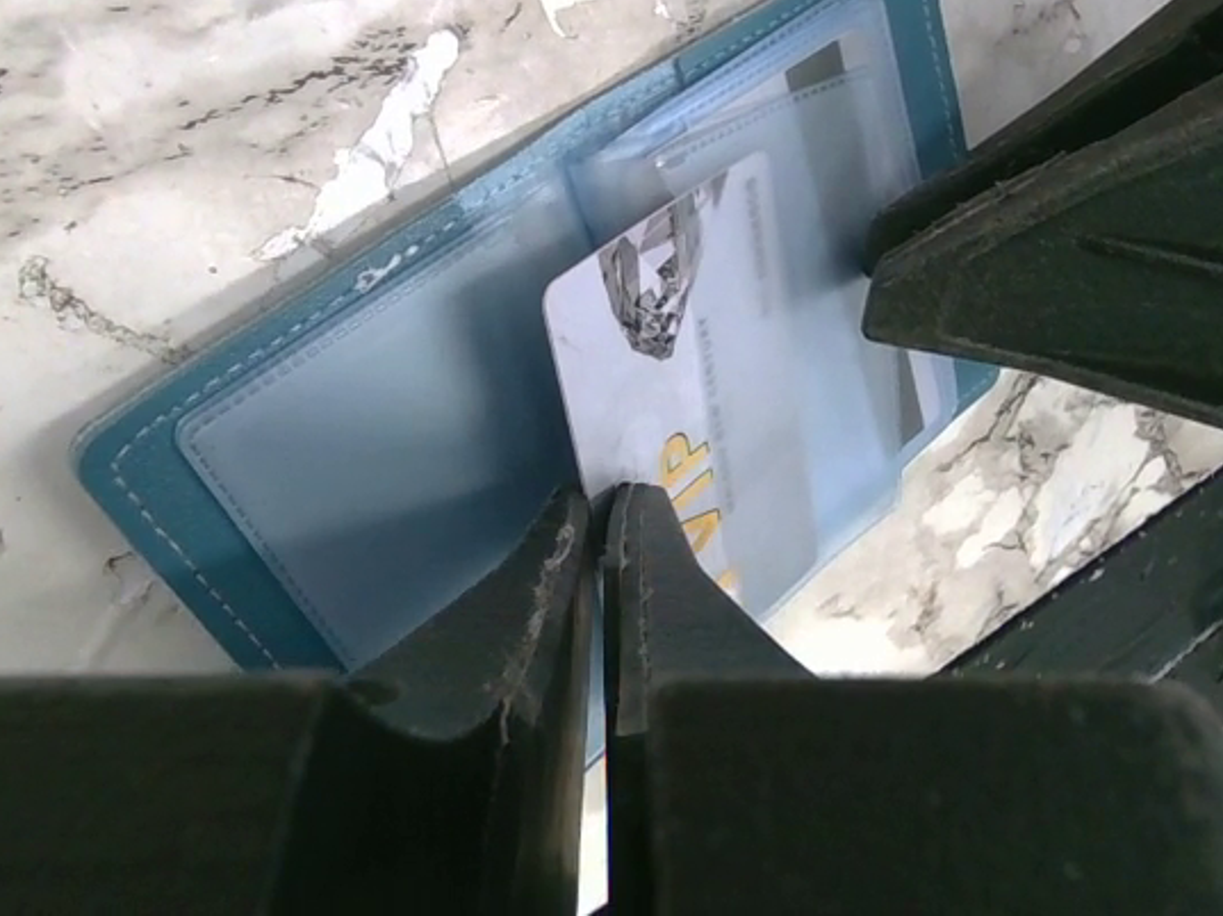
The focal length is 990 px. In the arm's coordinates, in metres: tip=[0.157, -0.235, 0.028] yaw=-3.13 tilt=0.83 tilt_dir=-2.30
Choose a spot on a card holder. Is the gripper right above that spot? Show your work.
Card holder: pixel (324, 472)
Where the gripper would land: (547, 468)
Gap right in the image ≈ -0.039 m
Gap up in the image ≈ 0.010 m
Image right, in the arm's axes = (cos(yaw), sin(yaw)) = (cos(-3.13), sin(-3.13)) = (-1.000, -0.012)
Image up, in the arm's axes = (-sin(yaw), cos(yaw)) = (0.012, -1.000)
Move = gap right × image right + gap up × image up = -0.039 × (-1.000, -0.012) + 0.010 × (0.012, -1.000) = (0.039, -0.010) m
Target = tip + move = (0.157, -0.235) + (0.039, -0.010) = (0.196, -0.245) m
Distance to move = √(0.039² + (-0.010)²) = 0.040 m
Lined up (within 0.02 m)? 0.040 ≥ 0.02, so no
